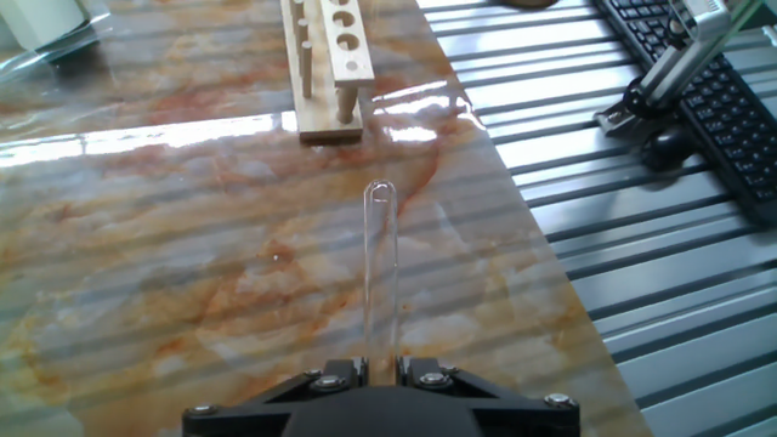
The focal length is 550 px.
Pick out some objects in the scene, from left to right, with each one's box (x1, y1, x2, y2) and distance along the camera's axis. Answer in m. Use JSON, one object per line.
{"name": "wooden test tube rack", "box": [279, 0, 374, 141], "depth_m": 0.585}
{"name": "black keyboard", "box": [595, 0, 777, 226], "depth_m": 0.607}
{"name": "black computer mouse", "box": [641, 125, 697, 171], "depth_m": 0.577}

